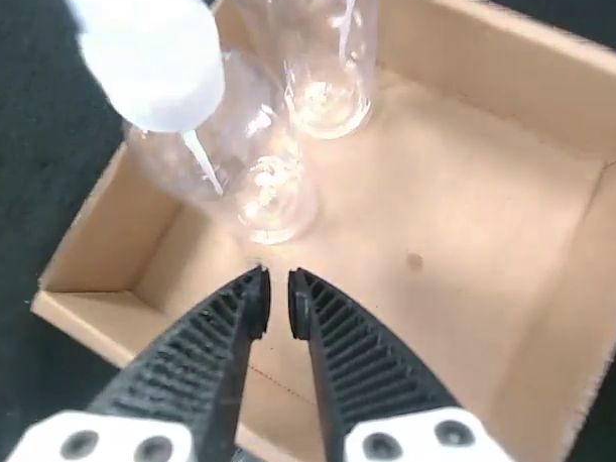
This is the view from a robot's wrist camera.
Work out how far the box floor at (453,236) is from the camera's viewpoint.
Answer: Roughly 18.4 cm.
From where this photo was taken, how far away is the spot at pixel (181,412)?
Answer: Approximately 8.4 cm.
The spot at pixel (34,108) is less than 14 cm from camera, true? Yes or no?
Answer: No
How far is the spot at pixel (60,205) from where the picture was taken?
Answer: It's roughly 21.7 cm from the lens.
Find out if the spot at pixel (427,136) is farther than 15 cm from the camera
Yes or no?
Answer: Yes
